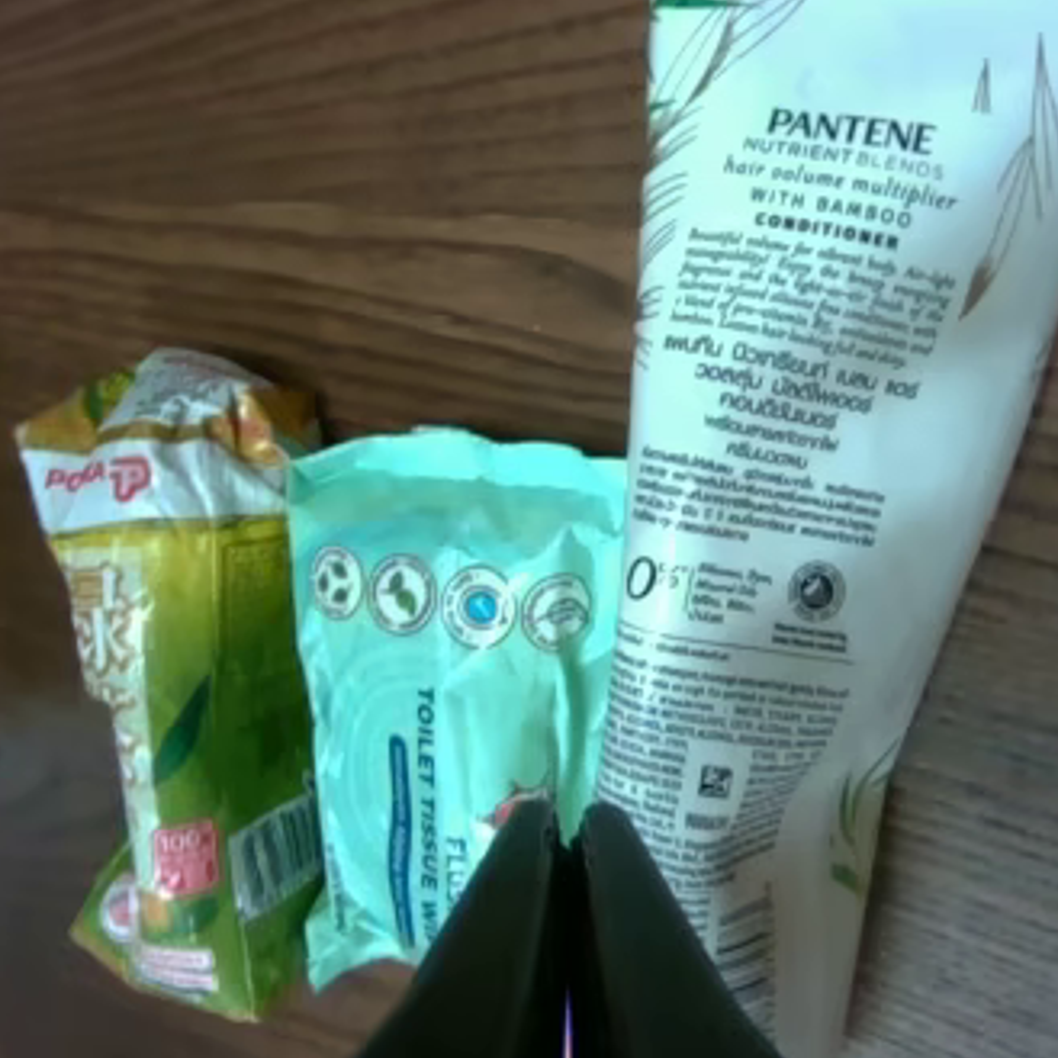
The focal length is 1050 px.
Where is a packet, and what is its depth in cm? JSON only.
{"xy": [155, 455], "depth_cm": 20.7}
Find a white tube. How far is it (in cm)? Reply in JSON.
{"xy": [905, 49], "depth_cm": 14.0}
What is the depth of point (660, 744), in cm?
14.4
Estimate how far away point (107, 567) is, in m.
0.207
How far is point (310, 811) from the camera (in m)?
0.227
